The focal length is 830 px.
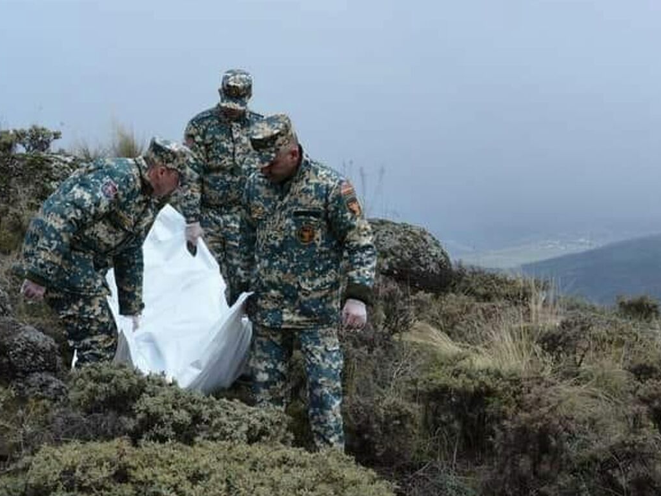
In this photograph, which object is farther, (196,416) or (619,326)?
(619,326)

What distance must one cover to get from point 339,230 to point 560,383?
224 cm

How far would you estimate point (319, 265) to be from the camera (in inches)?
173

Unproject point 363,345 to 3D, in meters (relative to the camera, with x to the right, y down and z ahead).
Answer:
(0.24, 0.71, 6.13)

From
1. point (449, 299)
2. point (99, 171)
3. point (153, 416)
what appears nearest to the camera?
point (153, 416)

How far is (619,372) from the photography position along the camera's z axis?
5902mm

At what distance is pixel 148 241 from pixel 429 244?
392 centimetres

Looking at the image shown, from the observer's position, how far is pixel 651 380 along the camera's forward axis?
16.2 ft

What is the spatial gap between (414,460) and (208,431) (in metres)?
1.49

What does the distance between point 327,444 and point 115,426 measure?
1.23 m

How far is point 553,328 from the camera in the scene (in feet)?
22.1

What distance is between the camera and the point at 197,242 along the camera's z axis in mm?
6401

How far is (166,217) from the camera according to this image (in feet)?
24.2

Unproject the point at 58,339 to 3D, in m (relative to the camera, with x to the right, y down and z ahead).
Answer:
(-2.00, 0.67, 6.13)

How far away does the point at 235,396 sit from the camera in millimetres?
5205

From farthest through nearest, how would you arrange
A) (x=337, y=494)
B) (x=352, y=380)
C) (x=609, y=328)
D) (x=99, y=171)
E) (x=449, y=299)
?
(x=449, y=299) → (x=609, y=328) → (x=352, y=380) → (x=99, y=171) → (x=337, y=494)

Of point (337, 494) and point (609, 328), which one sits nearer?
point (337, 494)

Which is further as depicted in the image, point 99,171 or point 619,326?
point 619,326

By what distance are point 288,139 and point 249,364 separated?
1598mm

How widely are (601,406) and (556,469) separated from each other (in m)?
1.40

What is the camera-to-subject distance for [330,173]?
4.34 meters

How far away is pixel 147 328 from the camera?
5456 mm

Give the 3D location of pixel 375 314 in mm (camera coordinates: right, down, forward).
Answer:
(367, 545, 6820)
